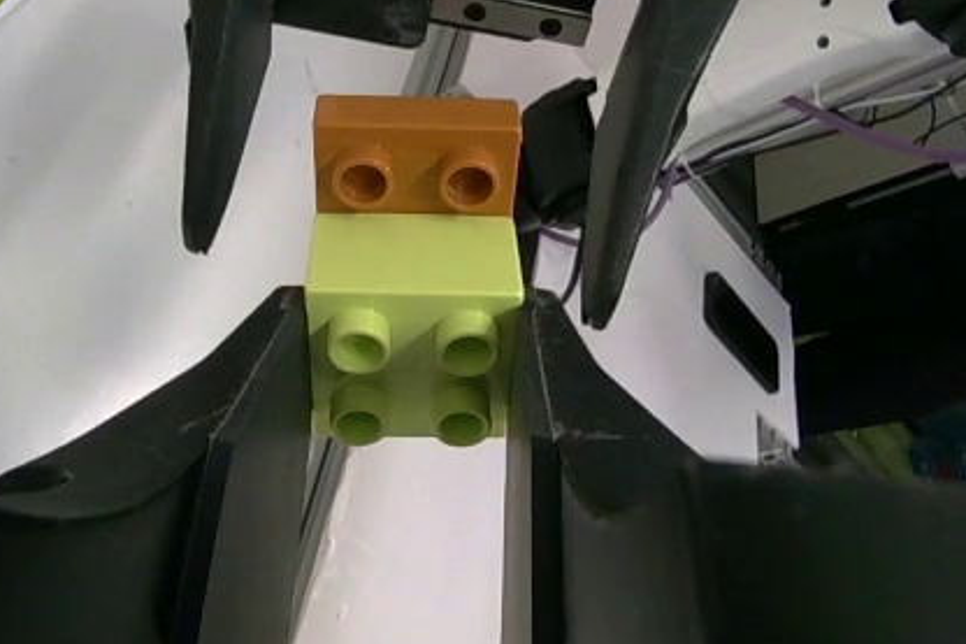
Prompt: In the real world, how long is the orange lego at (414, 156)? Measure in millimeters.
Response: around 32mm

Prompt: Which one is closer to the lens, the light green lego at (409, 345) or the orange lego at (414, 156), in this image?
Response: the light green lego

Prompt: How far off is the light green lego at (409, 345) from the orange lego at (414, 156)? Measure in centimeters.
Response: I get 3.6cm.

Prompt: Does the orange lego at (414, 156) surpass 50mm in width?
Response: No.

